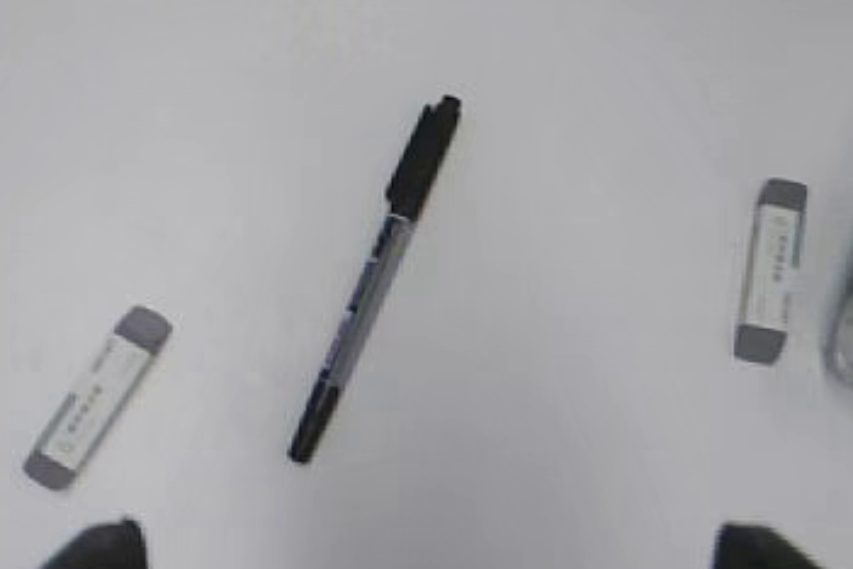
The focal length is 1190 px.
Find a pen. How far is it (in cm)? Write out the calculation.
Location: (411, 181)
Edge pixels: (295, 461), (448, 95)
Apparent span = √((448 − 295)² + (461 − 95)²) = 397 px
Actual span ≈ 13.8 cm
Depth = focal length × actual span ÷ apparent span = 1190 × 13.8 ÷ 397 = 41.4 cm
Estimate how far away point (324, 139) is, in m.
0.42
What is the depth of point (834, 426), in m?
0.42
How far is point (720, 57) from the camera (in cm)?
44.2
